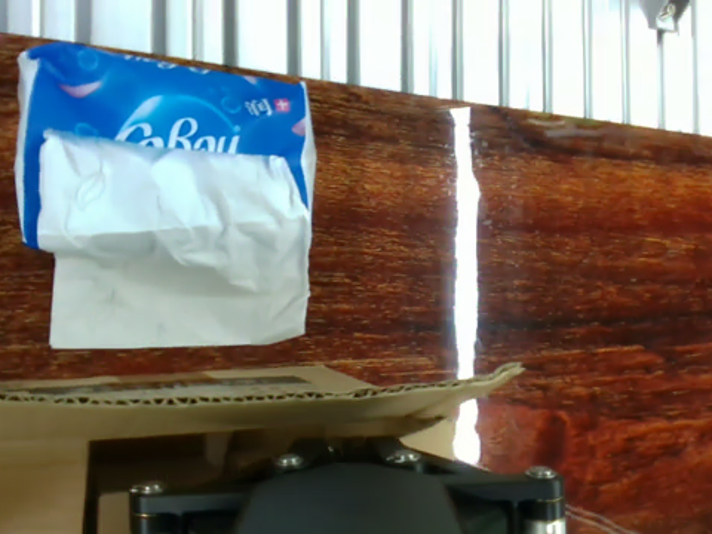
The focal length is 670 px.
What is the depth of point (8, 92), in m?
0.344
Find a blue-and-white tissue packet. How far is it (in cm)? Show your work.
Pixel: (165, 153)
Edge pixels: (18, 195), (310, 195)
Apparent size = 310 - 18 = 292 px
Physical size: about 14.1 cm
Depth = focal length * physical size / apparent size = 670 * 14.1 / 292 = 32.4 cm
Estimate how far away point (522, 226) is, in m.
0.488
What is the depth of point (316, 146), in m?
0.418
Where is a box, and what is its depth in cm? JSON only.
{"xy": [57, 459], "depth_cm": 29.0}
